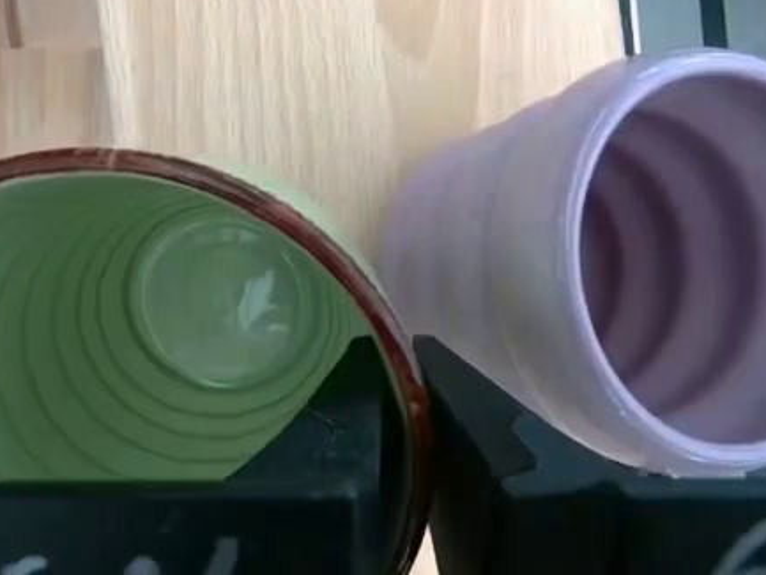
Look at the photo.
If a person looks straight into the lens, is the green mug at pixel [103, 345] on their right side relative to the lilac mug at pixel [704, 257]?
yes
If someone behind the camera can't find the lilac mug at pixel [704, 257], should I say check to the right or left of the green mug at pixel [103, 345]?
right
